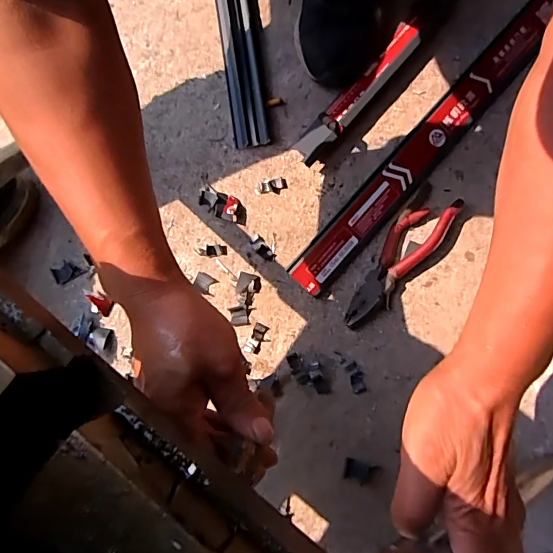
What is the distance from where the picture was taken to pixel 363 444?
52.8 centimetres

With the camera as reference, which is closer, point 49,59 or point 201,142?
point 49,59

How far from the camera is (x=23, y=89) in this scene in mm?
256

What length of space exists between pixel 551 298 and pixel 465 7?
0.490 metres

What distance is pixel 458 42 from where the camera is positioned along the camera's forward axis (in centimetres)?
56.2

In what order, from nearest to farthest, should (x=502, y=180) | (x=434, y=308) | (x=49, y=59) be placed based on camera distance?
(x=49, y=59)
(x=502, y=180)
(x=434, y=308)

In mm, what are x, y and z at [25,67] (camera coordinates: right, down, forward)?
(-151, -126, 251)

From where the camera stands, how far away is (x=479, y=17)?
1.851 ft

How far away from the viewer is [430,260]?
542 mm

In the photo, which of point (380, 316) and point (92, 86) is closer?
point (92, 86)

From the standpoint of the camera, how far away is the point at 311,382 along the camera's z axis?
21.01 inches

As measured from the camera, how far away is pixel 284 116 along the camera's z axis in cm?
56.9

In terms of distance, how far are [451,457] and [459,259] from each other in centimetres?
31.6

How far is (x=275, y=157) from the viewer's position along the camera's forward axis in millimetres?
567

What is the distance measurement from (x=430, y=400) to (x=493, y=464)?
0.172 ft

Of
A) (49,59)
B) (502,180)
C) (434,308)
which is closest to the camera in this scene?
(49,59)

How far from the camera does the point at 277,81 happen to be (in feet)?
1.881

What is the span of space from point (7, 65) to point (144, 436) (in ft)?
0.742

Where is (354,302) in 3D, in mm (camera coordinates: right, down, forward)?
(92, 28, 531)

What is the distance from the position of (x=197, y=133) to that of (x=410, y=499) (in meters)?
0.474

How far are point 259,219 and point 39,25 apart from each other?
13.50 inches

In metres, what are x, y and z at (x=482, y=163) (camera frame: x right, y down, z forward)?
(0.260, -0.145, 0.545)

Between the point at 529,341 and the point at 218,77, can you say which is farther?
the point at 218,77
